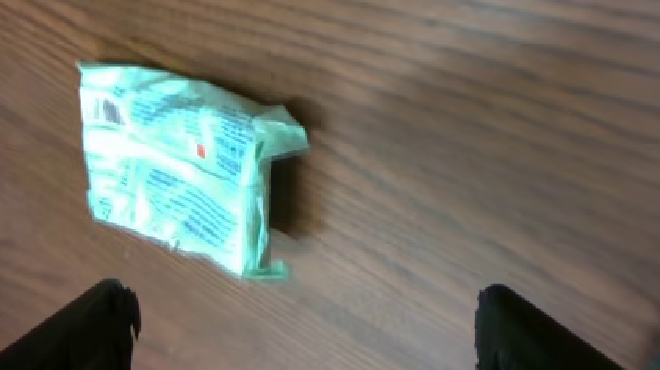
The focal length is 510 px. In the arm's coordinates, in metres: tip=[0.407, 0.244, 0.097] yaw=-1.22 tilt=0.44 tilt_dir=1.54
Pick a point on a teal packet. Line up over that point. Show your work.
Teal packet: at (183, 141)
Spot straight below the gripper: (431, 149)
Offset right in the image ≈ -0.090 m
Offset up in the image ≈ -0.001 m
Image right, in the arm's axes = (cos(yaw), sin(yaw)) = (cos(-1.22), sin(-1.22)) = (0.344, -0.939)
Image up, in the arm's axes = (-sin(yaw), cos(yaw)) = (0.939, 0.344)
Move = offset right × image right + offset up × image up = -0.090 × (0.344, -0.939) + (-0.001) × (0.939, 0.344) = (-0.032, 0.084) m
Goal = tip + move = (0.407, 0.244) + (-0.032, 0.084) = (0.375, 0.328) m
Length of the move = √((-0.032)² + 0.084²) = 0.090 m
Already lined up (within 0.02 m)? 0.090 ≥ 0.02, so no
